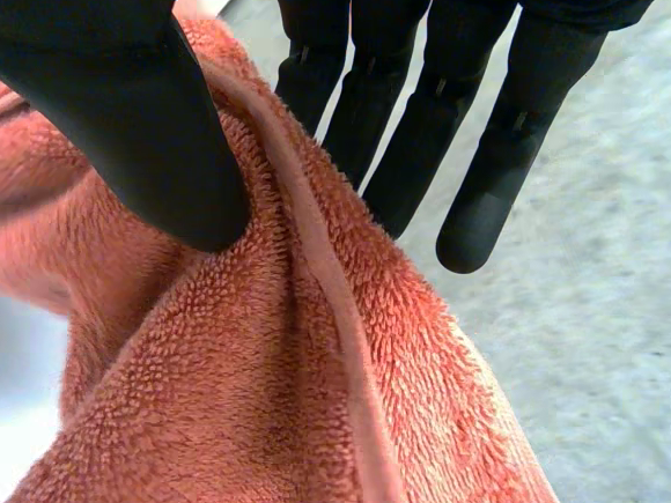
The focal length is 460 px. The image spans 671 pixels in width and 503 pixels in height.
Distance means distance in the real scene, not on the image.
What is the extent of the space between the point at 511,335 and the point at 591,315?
0.096 metres

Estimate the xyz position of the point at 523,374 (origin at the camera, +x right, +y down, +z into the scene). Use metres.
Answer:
(0.239, 0.156, 0.583)

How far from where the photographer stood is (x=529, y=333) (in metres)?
0.590

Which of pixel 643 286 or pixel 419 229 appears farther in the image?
pixel 419 229

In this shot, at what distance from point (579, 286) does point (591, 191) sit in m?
0.117

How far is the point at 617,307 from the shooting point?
54.2 cm

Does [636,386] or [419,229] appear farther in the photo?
[419,229]

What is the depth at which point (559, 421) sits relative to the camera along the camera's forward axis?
1.834 feet

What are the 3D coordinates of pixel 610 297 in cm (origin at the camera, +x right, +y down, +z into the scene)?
(32.6, 5.5, 54.6)

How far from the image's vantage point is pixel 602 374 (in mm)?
546

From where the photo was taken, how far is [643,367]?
524 millimetres

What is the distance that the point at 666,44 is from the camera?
535mm

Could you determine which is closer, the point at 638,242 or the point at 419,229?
the point at 638,242

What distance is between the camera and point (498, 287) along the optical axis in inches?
24.27

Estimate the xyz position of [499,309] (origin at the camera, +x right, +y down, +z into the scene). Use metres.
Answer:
(0.217, 0.077, 0.610)

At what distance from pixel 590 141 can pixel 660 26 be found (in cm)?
14.5

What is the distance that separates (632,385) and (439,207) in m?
0.320

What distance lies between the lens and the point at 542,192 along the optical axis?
596 mm

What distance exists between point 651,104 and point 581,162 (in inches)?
3.67

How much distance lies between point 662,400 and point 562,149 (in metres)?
0.314

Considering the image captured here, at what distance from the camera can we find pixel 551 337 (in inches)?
22.74
